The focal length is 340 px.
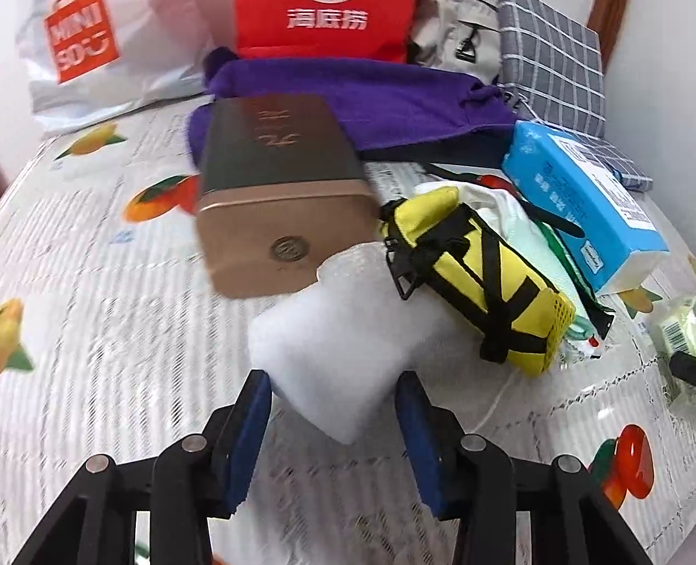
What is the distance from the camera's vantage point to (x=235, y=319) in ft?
0.53

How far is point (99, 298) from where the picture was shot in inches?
6.12

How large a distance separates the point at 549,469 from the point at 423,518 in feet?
0.24

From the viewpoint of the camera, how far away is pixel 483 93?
353mm

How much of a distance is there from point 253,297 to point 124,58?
0.30 meters

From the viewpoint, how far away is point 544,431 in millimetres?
140

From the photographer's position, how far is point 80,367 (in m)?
0.13

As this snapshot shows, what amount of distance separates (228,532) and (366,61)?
0.48 m

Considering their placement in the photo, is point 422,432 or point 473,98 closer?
point 422,432

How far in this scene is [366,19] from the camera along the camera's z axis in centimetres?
33.0

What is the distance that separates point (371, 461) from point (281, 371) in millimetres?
56

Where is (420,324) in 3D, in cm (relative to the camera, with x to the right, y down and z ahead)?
(2.8, 1.6, 12.5)

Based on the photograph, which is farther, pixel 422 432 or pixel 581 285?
pixel 581 285

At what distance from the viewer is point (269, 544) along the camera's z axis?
99 millimetres

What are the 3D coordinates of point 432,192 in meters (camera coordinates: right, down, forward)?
(0.040, -0.042, 0.149)

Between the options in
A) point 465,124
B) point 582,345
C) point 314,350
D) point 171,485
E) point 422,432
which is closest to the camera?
point 171,485

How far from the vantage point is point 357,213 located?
0.475 ft

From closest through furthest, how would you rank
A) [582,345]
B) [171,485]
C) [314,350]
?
1. [171,485]
2. [314,350]
3. [582,345]

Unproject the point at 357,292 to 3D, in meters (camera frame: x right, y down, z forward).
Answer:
(0.004, 0.004, 0.127)

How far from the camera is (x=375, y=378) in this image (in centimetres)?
11.6

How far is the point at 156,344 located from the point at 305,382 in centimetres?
8.5

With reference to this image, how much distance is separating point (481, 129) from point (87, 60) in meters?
0.39
